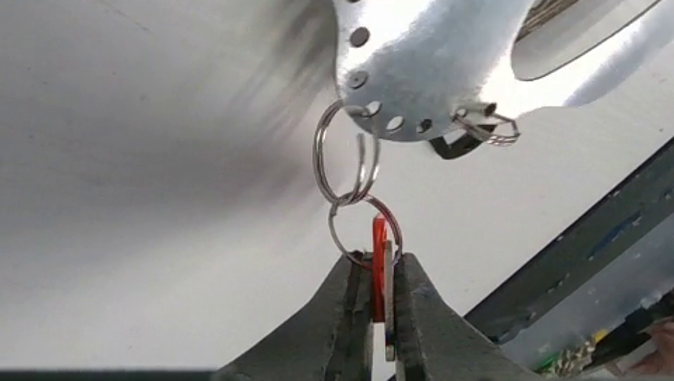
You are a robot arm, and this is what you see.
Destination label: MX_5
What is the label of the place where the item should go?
The destination label is MX_5.

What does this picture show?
A gripper's dark jaws are closed around a thin red and pale piece hanging from linked metal rings, next to a shiny metal plate with holes along its edge.

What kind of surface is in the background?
It is a plain, smooth, whitish-grey surface.

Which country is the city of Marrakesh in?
Marrakesh is in Morocco.

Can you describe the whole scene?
Dark gripper jaws at the bottom hold a thin red and pale piece attached to linked metal rings. The rings hang by a silvery plate with a row of small holes, and another small ring is fastened to the plate. Behind them is a light, smooth surface, with a dark edge and some clutter towards the lower right.

How far is the surface at (551, 146) from the surface at (662, 264) in centimetres? Round it. Write numbers in words.
Forty-four centimetres

